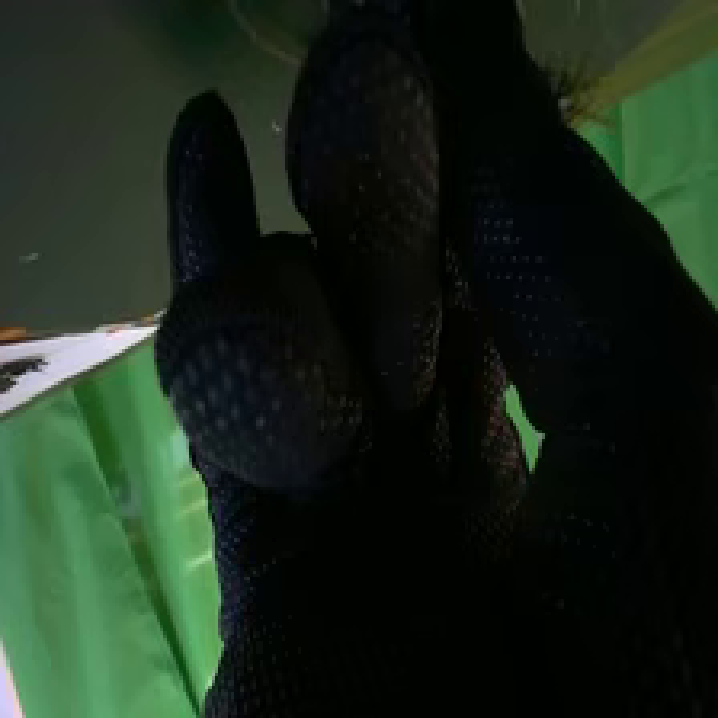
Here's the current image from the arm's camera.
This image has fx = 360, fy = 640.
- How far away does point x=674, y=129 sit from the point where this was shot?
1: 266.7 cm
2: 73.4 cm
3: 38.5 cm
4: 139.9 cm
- 2
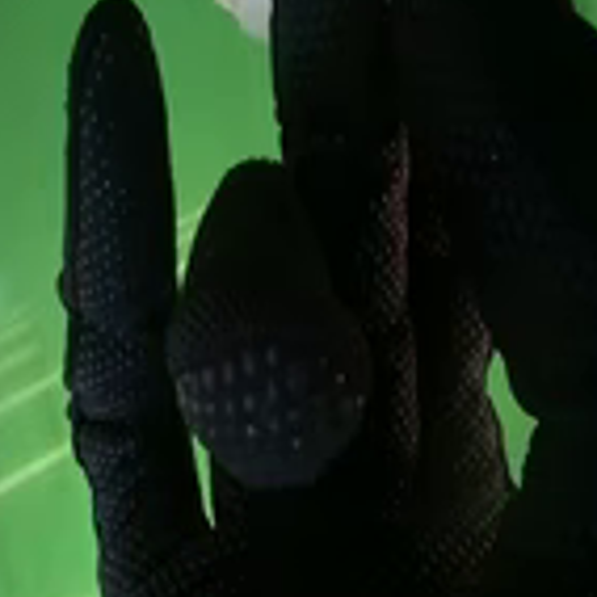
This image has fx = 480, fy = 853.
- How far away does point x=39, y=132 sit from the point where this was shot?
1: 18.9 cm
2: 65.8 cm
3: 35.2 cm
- 2
